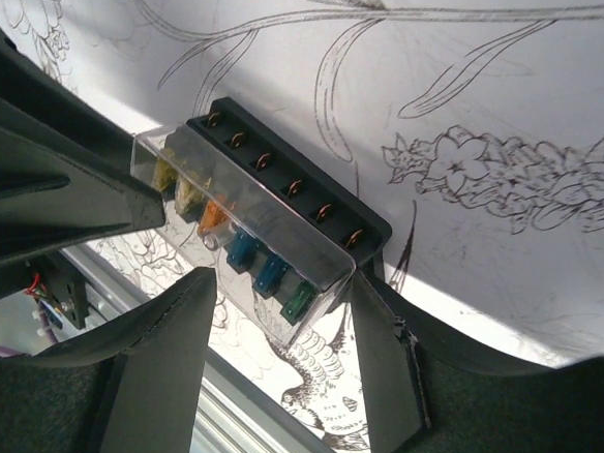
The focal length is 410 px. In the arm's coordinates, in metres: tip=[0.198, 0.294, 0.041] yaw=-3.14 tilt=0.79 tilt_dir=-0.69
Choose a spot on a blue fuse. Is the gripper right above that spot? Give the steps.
Blue fuse: at (268, 280)
Spot straight below the gripper: (271, 278)
Offset right in the image ≈ 0.002 m
Offset up in the image ≈ 0.001 m
Image right, in the arm's axes = (cos(yaw), sin(yaw)) = (cos(-3.14), sin(-3.14)) = (-1.000, -0.002)
Image up, in the arm's axes = (-sin(yaw), cos(yaw)) = (0.002, -1.000)
Move = offset right × image right + offset up × image up = 0.002 × (-1.000, -0.002) + 0.001 × (0.002, -1.000) = (-0.002, -0.001) m
Target = tip + move = (0.198, 0.294) + (-0.002, -0.001) = (0.196, 0.293) m
Length of the move = √((-0.002)² + (-0.001)²) = 0.002 m
Lined up (within 0.02 m)? 0.002 < 0.02, so yes
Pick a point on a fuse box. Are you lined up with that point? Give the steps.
Fuse box: at (254, 213)
Spot straight below the gripper: (271, 278)
Offset right in the image ≈ -0.008 m
Offset up in the image ≈ 0.022 m
Image right, in the arm's axes = (cos(yaw), sin(yaw)) = (cos(-3.14), sin(-3.14)) = (-1.000, -0.002)
Image up, in the arm's axes = (-sin(yaw), cos(yaw)) = (0.002, -1.000)
Move = offset right × image right + offset up × image up = -0.008 × (-1.000, -0.002) + 0.022 × (0.002, -1.000) = (0.008, -0.022) m
Target = tip + move = (0.198, 0.294) + (0.008, -0.022) = (0.206, 0.272) m
Length of the move = √(0.008² + (-0.022)²) = 0.023 m
Lined up (within 0.02 m)? 0.023 ≥ 0.02, so no
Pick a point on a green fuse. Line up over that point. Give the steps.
Green fuse: at (294, 309)
Spot straight below the gripper: (271, 278)
Offset right in the image ≈ 0.012 m
Offset up in the image ≈ -0.008 m
Image right, in the arm's axes = (cos(yaw), sin(yaw)) = (cos(-3.14), sin(-3.14)) = (-1.000, -0.002)
Image up, in the arm's axes = (-sin(yaw), cos(yaw)) = (0.002, -1.000)
Move = offset right × image right + offset up × image up = 0.012 × (-1.000, -0.002) + (-0.008) × (0.002, -1.000) = (-0.012, 0.008) m
Target = tip + move = (0.198, 0.294) + (-0.012, 0.008) = (0.186, 0.302) m
Length of the move = √((-0.012)² + 0.008²) = 0.014 m
Lined up before the move (within 0.02 m)? 0.014 < 0.02, so yes
